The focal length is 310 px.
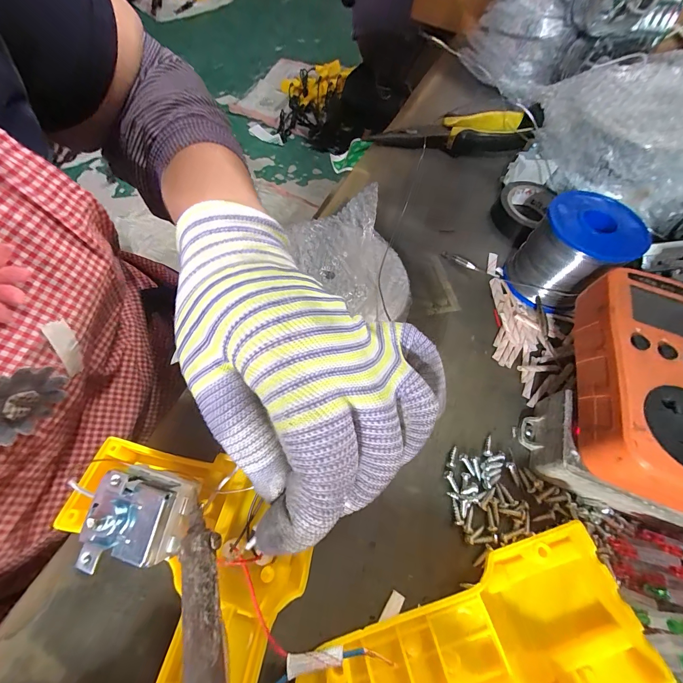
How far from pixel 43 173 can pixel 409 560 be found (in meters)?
0.265

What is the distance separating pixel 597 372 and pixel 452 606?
0.142 meters

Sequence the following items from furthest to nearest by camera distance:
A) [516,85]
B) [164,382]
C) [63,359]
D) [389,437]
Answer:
[516,85], [164,382], [63,359], [389,437]

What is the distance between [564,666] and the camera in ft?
0.451

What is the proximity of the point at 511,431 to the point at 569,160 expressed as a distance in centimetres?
25.4

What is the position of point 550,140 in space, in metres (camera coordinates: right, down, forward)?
(0.193, -0.186, 0.283)

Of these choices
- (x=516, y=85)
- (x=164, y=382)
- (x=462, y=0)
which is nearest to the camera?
(x=164, y=382)

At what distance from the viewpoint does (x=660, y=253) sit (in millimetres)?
238

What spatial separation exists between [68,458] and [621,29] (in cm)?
59.8

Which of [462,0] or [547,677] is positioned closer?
[547,677]

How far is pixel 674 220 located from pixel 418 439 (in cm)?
29.7

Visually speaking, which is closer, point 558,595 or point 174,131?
point 558,595

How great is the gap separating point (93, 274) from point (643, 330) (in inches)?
11.77

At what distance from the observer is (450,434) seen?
0.203 m

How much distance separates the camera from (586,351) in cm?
18.1

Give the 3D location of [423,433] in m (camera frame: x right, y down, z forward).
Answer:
(0.033, 0.037, 0.124)

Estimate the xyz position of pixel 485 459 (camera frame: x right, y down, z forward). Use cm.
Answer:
(9.0, 7.4, 19.1)

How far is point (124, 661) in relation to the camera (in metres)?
0.143

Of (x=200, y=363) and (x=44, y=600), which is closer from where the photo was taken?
(x=200, y=363)

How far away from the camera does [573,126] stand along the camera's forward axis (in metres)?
0.252

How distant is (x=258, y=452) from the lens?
0.379ft

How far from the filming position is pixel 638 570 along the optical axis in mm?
158

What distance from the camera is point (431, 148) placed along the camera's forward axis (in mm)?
339
